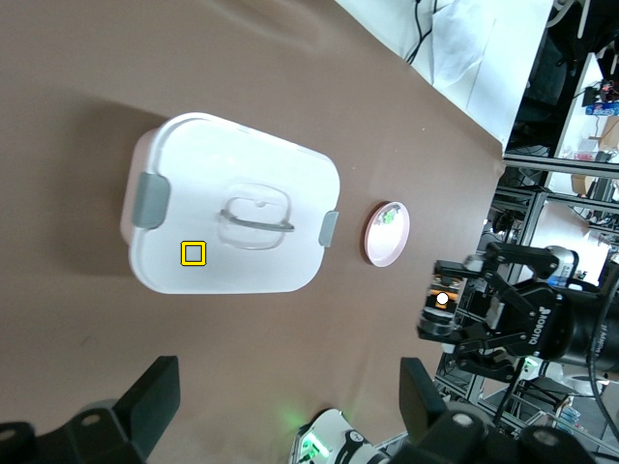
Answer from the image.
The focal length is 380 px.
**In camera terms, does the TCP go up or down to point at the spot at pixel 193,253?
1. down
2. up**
2. up

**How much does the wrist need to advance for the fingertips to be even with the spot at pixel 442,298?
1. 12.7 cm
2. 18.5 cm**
2. 18.5 cm

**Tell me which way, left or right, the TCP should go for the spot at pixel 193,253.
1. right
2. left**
2. left

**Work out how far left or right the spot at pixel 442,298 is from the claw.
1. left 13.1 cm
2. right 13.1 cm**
2. right 13.1 cm

